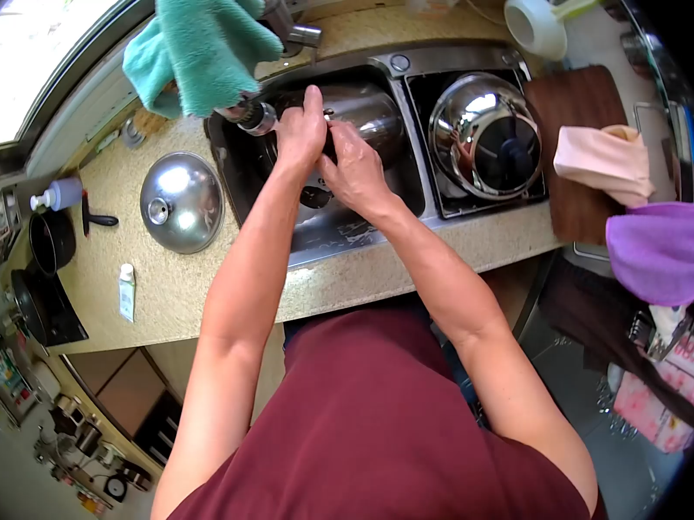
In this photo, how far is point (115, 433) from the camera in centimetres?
98.3

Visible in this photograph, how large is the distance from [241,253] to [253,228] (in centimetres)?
3.1

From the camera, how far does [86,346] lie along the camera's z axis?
0.649 metres

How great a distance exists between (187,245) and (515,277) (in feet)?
3.701

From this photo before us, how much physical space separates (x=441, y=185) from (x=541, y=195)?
0.811ft

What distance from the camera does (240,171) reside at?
20.78 inches

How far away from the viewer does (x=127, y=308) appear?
56.2cm

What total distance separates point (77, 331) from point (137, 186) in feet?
2.477

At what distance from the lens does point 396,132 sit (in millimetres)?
501

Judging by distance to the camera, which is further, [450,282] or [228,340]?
[450,282]

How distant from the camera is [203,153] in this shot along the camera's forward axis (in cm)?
44.1

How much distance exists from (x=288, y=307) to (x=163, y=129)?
0.479 meters

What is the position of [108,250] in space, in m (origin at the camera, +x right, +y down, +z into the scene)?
(-0.636, -0.033, 0.509)

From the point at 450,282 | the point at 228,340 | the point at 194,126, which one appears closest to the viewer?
the point at 228,340

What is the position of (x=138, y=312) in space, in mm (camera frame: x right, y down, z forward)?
(-578, 144, 572)

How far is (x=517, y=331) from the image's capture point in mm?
688

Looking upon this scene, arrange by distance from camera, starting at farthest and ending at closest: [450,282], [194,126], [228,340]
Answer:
[194,126]
[450,282]
[228,340]

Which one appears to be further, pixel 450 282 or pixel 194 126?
pixel 194 126

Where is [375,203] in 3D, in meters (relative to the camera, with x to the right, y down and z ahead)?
(0.037, -0.071, 0.328)

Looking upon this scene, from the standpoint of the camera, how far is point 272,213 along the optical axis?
11.42 inches

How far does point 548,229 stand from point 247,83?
63.7cm

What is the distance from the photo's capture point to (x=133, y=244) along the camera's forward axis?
1.656 ft
